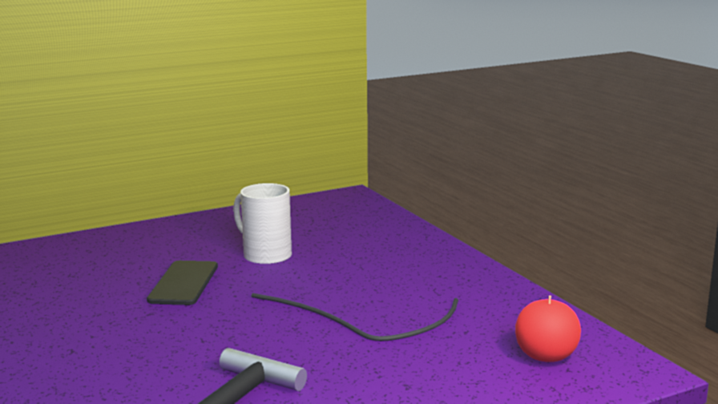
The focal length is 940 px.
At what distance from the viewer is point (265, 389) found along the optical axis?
3.678 feet

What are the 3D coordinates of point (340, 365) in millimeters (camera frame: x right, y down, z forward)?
(-23, 204, 1176)

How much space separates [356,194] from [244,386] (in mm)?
782

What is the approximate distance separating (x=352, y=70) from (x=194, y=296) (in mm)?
637

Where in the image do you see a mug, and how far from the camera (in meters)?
(264,222), 1.474 meters

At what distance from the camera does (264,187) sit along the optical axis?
1533 mm

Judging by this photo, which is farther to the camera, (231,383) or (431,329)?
(431,329)

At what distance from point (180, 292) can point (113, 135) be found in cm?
39.4

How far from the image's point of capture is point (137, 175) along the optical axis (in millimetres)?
1667

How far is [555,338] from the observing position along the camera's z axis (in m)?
1.14

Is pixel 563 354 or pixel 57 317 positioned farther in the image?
pixel 57 317

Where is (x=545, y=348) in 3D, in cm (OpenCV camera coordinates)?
(22.7, 17.8, 114.3)

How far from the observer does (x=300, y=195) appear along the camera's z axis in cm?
182.5

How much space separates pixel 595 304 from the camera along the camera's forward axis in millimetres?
2853

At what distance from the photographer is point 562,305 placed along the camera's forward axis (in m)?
1.17

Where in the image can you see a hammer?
(253, 376)

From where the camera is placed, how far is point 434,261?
1.50m

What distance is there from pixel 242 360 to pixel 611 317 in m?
1.86

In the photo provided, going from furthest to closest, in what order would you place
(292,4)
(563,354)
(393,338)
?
(292,4)
(393,338)
(563,354)

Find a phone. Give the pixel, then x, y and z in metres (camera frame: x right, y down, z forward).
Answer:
(183,283), at (-0.262, 0.121, 1.403)
